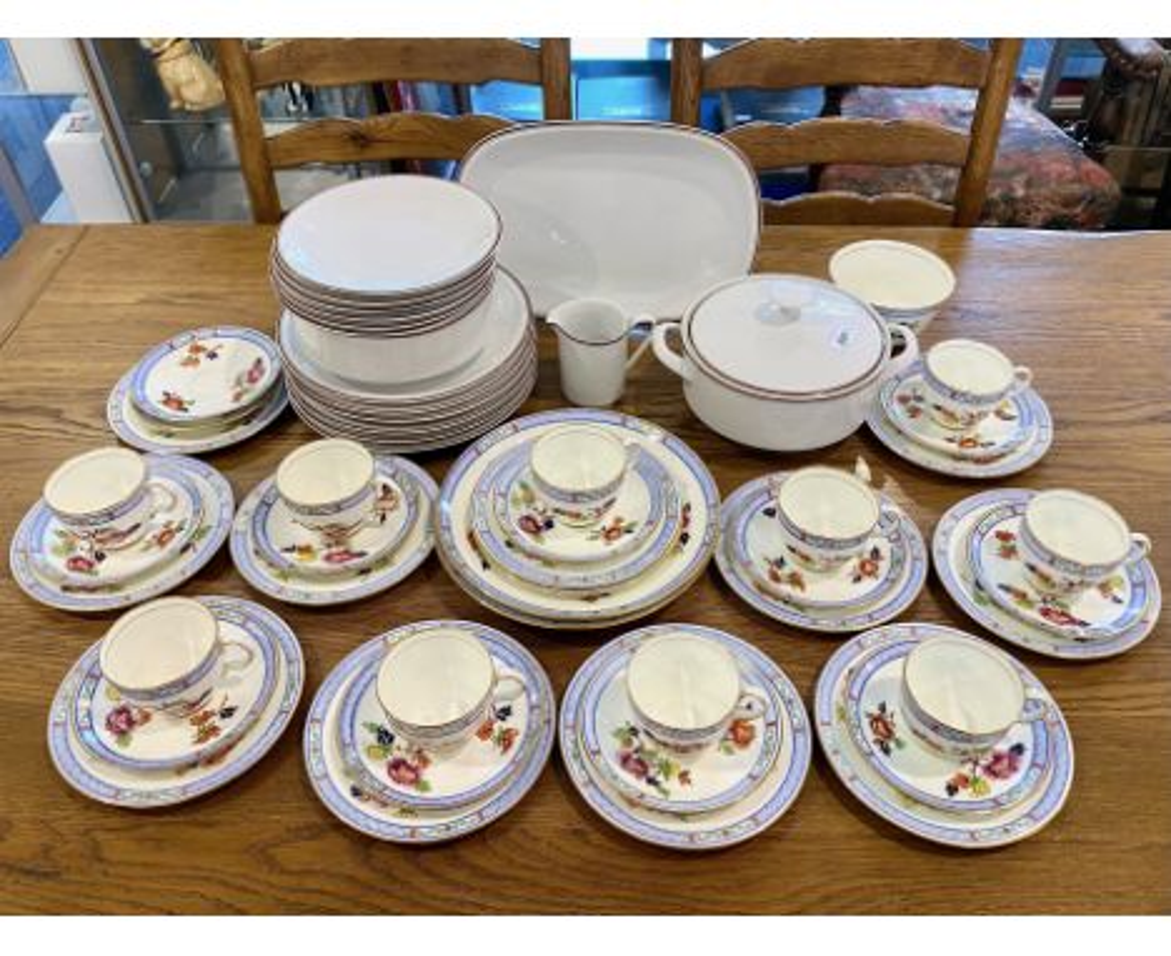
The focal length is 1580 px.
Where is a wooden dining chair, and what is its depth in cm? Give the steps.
Pixel: (856, 128)
Endpoints: (671, 93), (997, 138)
Span in the image = √((997 − 671)² + (138 − 93)²) = 329 px
Physical span ≈ 35.9 cm
Depth = focal length × physical span ÷ span in the image = 1580 × 35.9 ÷ 329 = 172.4 cm
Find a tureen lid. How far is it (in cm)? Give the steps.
Pixel: (786, 334)
Endpoints: (684, 326), (887, 344)
Span in the image = √((887 − 684)² + (344 − 326)²) = 204 px
Physical span ≈ 18.4 cm
Depth = focal length × physical span ÷ span in the image = 1580 × 18.4 ÷ 204 = 142.5 cm
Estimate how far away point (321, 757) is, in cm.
122.3
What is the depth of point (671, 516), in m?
1.370
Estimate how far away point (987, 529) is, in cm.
138.1
